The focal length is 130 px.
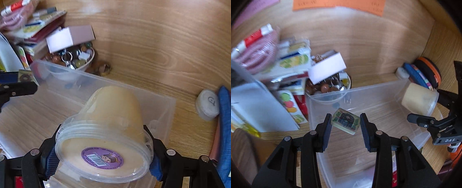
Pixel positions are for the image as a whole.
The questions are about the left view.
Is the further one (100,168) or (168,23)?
(168,23)

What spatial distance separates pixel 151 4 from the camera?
0.165 m

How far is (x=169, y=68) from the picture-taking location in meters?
0.244

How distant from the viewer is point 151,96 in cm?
16.4

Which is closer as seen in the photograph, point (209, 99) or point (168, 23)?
point (168, 23)

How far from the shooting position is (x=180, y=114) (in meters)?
0.228

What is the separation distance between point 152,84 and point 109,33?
5.67 inches

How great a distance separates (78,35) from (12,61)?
177 millimetres

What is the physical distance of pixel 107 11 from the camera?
0.202 meters

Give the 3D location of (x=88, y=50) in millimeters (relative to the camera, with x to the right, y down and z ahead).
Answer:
(-53, -89, 244)

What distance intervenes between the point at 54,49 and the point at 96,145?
21.7 cm

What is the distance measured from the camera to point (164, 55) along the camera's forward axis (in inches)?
8.96

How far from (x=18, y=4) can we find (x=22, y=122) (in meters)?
0.263

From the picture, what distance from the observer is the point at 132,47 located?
0.243 m

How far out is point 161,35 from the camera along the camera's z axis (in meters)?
0.201

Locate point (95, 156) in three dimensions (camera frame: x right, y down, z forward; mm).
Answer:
(-13, 44, 80)

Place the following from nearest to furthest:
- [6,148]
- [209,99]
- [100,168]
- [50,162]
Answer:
[50,162]
[100,168]
[6,148]
[209,99]
